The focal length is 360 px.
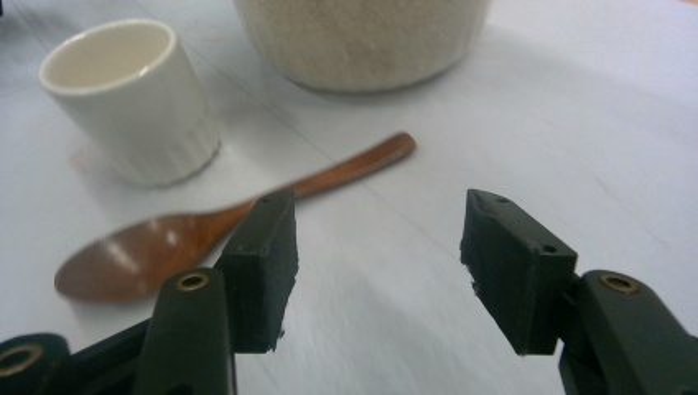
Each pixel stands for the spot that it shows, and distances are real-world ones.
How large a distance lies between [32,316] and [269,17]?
0.618 ft

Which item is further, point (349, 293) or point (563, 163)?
point (563, 163)

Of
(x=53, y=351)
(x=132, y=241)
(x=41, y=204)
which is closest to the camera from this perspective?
(x=53, y=351)

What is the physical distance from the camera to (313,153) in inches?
8.34

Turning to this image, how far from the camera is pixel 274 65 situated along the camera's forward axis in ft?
0.78

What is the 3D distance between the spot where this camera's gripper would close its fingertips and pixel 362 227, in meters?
0.07

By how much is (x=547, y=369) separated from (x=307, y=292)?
0.328 feet

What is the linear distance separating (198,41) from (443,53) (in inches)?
8.35

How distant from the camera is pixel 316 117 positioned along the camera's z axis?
0.758 feet

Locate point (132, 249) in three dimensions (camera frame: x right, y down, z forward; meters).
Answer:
(-0.109, 0.026, 0.180)

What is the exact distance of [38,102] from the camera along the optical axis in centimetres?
26.8

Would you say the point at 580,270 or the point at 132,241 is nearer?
the point at 580,270

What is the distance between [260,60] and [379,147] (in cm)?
13.6

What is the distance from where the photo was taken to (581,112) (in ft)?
0.70

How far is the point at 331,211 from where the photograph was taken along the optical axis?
0.19 meters

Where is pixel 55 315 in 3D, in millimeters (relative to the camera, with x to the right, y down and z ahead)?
(-135, 55, 164)

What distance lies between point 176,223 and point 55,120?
15.4 centimetres

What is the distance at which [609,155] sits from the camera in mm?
194

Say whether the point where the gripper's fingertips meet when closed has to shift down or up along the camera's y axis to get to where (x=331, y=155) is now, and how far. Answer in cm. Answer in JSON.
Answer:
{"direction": "up", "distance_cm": 3.1}

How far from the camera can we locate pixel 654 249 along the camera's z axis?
0.16 meters

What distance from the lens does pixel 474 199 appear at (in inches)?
3.71

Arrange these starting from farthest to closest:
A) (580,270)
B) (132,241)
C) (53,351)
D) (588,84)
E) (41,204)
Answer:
1. (588,84)
2. (41,204)
3. (132,241)
4. (580,270)
5. (53,351)

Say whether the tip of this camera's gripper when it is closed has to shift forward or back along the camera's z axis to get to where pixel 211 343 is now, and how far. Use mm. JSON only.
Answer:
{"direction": "back", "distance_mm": 58}

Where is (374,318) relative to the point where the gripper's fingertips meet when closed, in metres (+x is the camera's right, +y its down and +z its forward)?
(0.002, 0.045, 0.039)

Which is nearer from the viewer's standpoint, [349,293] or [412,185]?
[349,293]

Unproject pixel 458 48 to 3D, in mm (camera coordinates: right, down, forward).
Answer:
(67, -90, 216)

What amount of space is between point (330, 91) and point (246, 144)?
69 mm
